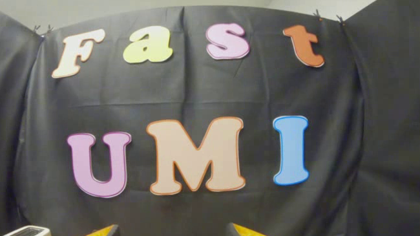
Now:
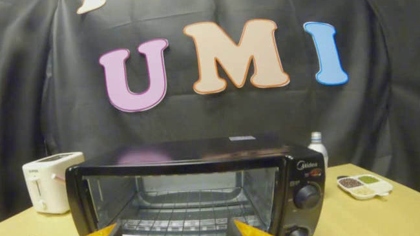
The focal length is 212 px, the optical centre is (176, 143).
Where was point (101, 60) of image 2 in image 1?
[69, 140]
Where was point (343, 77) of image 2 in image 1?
[303, 175]
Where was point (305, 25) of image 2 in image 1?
[276, 121]
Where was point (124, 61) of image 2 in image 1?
[90, 148]
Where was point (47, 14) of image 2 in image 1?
[25, 67]
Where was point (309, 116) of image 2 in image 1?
[260, 214]
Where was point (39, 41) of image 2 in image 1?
[14, 100]
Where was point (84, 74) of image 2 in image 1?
[54, 148]
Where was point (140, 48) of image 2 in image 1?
[105, 138]
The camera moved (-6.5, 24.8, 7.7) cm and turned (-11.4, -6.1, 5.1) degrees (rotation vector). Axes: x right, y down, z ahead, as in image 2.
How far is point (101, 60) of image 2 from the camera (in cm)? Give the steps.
Same point in image 1: (69, 140)
Lens distortion: too large to triangulate
Estimated depth ~ 77.7 cm
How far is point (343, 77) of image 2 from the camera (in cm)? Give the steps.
Same point in image 1: (303, 175)
Lens distortion: too large to triangulate
Estimated depth ~ 58.4 cm
